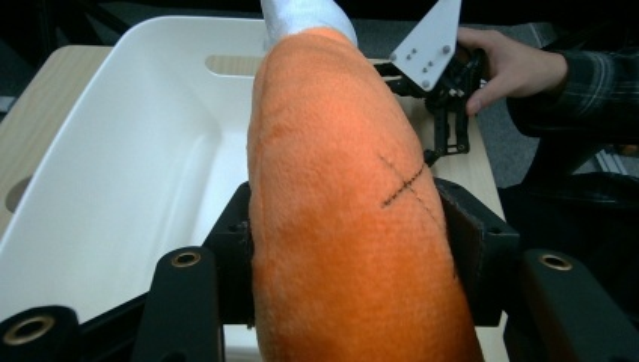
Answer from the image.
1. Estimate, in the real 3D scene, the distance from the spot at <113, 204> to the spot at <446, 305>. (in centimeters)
roughly 27.9 cm
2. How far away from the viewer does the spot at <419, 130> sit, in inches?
Around 16.3 in.
